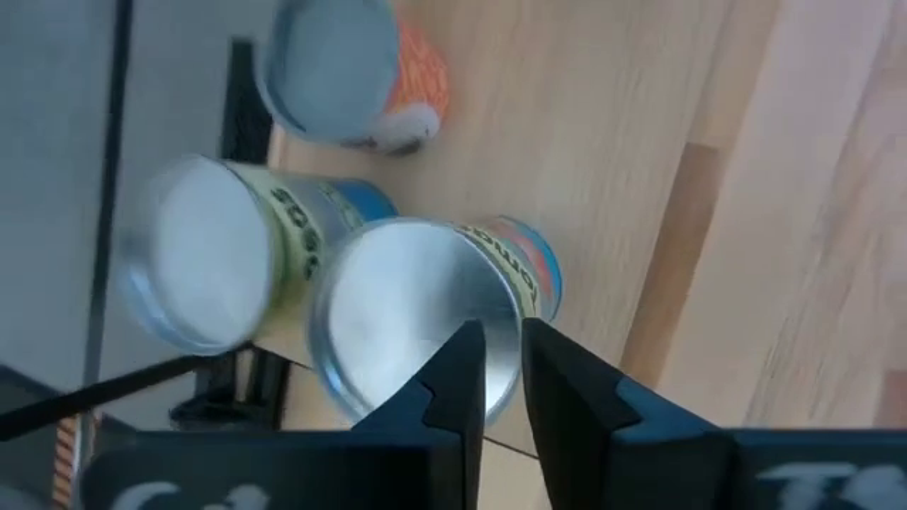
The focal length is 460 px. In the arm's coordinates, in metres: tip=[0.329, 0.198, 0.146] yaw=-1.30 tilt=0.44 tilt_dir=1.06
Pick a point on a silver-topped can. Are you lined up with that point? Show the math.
Silver-topped can: pixel (411, 323)
Where the gripper would land: (537, 307)
Offset right in the picture: about -0.029 m
Offset up in the picture: about 0.001 m
Picture right, in the arm's axes = (cos(yaw), sin(yaw)) = (cos(-1.30), sin(-1.30)) = (0.267, -0.964)
Picture up, in the arm's axes = (-sin(yaw), cos(yaw)) = (0.964, 0.267)
Move = offset right * picture right + offset up * picture up = -0.029 * (0.267, -0.964) + 0.001 * (0.964, 0.267) = (-0.007, 0.028) m
Goal = tip + move = (0.329, 0.198) + (-0.007, 0.028) = (0.322, 0.226) m
Length of the move = sqrt((-0.007)^2 + 0.028^2) = 0.029 m
Lined up (within 0.02 m)? 0.029 >= 0.02, so no
